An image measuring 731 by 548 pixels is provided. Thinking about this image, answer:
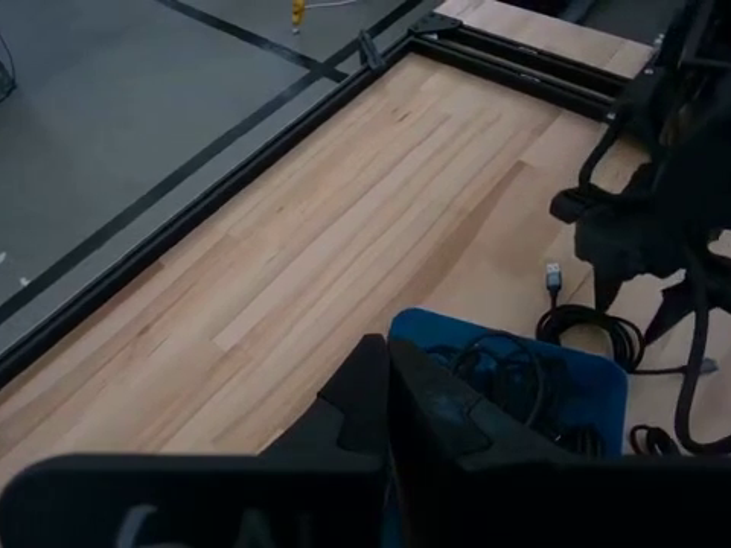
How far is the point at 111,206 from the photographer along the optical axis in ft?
5.79

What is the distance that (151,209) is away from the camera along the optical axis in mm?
1747

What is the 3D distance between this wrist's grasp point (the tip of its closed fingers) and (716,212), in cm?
27.1

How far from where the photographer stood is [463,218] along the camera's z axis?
0.57m

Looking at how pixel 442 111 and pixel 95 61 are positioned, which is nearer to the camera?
pixel 442 111

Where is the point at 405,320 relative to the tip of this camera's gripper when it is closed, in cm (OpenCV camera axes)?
(2.9, 2.0, 32.2)

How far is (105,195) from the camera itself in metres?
1.80

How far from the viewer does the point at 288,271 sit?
0.54 metres

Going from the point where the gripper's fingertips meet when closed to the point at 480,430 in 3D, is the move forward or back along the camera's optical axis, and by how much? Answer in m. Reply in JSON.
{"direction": "back", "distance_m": 0.044}

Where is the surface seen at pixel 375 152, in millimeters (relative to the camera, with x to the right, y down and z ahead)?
(12, -157, 642)

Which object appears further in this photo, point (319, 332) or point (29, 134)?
point (29, 134)

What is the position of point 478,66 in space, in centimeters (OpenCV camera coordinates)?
(16.2, -29.8, 71.5)

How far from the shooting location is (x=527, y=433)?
0.217 ft

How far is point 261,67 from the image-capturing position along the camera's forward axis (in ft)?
7.21

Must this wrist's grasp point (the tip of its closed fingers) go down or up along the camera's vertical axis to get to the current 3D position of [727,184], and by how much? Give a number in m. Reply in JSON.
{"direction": "up", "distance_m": 0.069}

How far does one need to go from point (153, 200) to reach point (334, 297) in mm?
1485

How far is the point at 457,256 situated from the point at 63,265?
1560 millimetres

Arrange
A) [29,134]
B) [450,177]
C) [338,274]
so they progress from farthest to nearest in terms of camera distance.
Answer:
[29,134]
[450,177]
[338,274]

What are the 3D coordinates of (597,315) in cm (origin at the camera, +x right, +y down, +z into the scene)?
(22.0, 4.0, 47.6)

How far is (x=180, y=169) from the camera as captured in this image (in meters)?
1.85

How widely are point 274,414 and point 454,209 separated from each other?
1.002ft

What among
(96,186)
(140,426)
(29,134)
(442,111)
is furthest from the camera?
(29,134)

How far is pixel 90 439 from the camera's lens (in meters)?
0.45

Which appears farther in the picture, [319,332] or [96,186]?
[96,186]

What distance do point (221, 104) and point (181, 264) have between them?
1710 millimetres

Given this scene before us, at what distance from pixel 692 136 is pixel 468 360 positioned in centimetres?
23.4
